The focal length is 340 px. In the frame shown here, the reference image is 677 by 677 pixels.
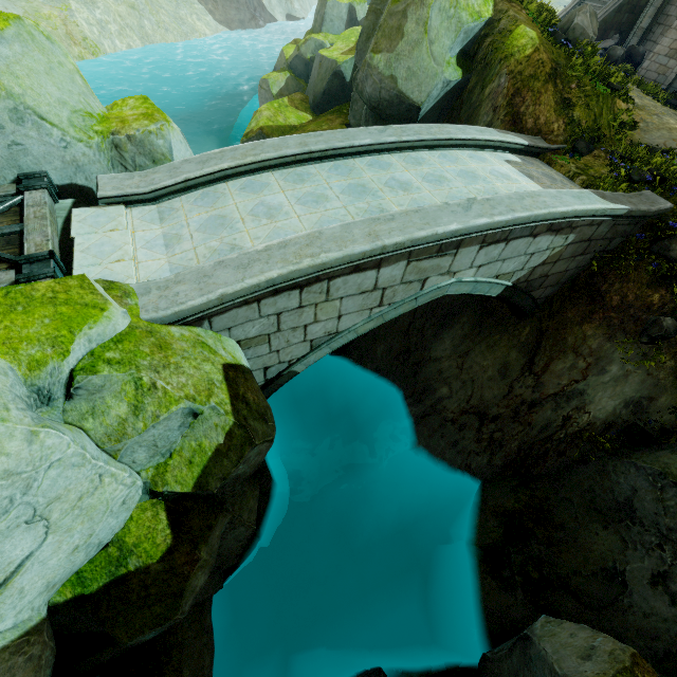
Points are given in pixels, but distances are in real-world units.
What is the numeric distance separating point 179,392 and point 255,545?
7.67 meters

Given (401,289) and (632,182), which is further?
(632,182)

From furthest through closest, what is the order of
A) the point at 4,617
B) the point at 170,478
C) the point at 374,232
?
1. the point at 374,232
2. the point at 170,478
3. the point at 4,617

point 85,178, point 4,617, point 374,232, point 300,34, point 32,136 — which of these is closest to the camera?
point 4,617

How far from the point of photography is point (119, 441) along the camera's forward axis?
3914 millimetres

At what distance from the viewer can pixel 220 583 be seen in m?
6.12

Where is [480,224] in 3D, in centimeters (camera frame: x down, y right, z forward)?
(-189, 236, 562)

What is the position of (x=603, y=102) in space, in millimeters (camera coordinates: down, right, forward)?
(-6728, 7541, 9633)

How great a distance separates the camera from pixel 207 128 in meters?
39.0

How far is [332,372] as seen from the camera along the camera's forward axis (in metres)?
14.4

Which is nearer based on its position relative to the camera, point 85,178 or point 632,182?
point 85,178

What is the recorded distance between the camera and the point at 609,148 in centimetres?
967

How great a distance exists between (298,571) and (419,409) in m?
6.81

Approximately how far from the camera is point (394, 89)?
10.1 meters

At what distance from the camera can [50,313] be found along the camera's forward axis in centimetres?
364

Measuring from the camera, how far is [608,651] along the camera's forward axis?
19.0 ft

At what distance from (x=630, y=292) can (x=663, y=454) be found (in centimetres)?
404

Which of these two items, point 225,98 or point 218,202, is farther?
point 225,98

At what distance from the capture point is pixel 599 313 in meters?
9.12

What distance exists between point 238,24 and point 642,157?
5539 cm

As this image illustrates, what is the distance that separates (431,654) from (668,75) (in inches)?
935

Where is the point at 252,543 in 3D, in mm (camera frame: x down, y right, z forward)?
(5820, -2451, 9625)

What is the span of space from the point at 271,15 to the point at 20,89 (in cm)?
6182
